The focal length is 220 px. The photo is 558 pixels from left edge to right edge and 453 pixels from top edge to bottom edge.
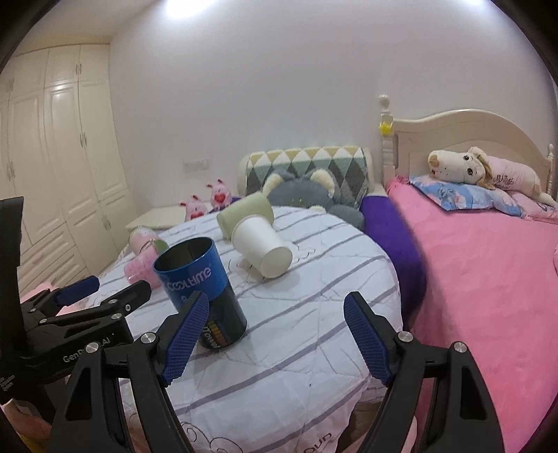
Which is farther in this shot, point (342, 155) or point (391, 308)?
point (342, 155)

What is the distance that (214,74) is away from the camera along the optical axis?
3.537 ft

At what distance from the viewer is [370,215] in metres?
0.797

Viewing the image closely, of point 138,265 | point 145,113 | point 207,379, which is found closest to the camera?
point 207,379

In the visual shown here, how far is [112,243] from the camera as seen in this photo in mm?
1657

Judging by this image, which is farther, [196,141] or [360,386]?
[196,141]

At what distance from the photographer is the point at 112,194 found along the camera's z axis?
162.7 cm

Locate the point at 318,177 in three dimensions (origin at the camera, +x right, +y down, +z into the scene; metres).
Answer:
(0.207, -0.288, 0.984)

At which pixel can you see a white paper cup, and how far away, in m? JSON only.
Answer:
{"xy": [262, 246], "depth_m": 0.296}

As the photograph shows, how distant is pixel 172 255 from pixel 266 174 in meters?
1.009

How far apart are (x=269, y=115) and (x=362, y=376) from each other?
1.337 meters

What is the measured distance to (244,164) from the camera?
1206 millimetres

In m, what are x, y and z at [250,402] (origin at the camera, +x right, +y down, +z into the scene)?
(-0.022, 0.145, 0.149)

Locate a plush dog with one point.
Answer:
[464, 167]

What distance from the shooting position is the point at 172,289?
6.75 inches

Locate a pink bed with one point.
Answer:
(488, 279)

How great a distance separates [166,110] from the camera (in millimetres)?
1294

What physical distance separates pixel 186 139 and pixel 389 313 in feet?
5.378

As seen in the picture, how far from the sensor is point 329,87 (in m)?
0.975

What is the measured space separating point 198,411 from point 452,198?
1.052 metres
